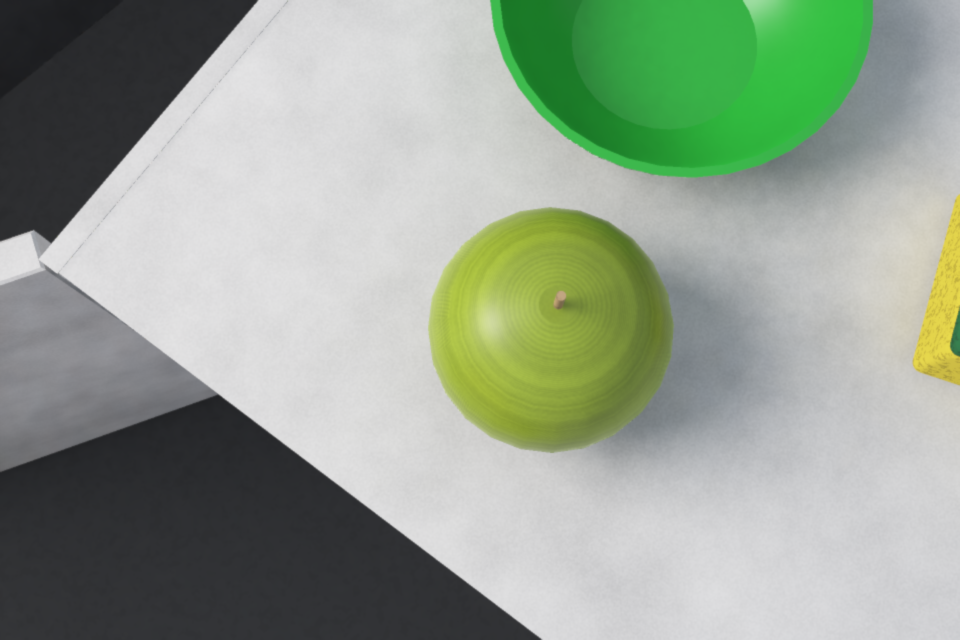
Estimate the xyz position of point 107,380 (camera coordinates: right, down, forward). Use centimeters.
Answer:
(-16.9, 2.7, 51.4)

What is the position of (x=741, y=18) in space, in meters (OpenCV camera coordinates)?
(0.087, -0.100, 0.377)

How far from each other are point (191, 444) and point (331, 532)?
9.1cm

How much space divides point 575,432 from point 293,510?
0.340 m

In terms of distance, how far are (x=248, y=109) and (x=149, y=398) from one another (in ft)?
0.810

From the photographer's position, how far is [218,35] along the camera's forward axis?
0.670 m

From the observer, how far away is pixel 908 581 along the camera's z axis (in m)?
0.343

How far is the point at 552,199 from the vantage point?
0.367m

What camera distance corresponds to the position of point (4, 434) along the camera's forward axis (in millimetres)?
540

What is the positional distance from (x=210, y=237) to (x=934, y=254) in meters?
0.233

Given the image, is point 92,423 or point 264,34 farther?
point 92,423

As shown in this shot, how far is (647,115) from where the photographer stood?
36.9 centimetres

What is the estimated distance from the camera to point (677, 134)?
36.6cm

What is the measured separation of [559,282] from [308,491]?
0.354 metres

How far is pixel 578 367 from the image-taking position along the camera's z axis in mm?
294

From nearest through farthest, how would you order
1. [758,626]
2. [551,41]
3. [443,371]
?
[443,371] → [758,626] → [551,41]

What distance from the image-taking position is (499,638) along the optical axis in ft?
1.963

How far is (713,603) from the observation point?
34.1cm

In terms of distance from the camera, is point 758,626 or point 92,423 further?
point 92,423

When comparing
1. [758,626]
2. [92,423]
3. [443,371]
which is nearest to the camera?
[443,371]

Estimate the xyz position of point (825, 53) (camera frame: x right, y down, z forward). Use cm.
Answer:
(10.8, -8.4, 35.6)

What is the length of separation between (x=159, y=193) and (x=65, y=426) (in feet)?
0.804

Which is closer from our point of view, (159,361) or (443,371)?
(443,371)
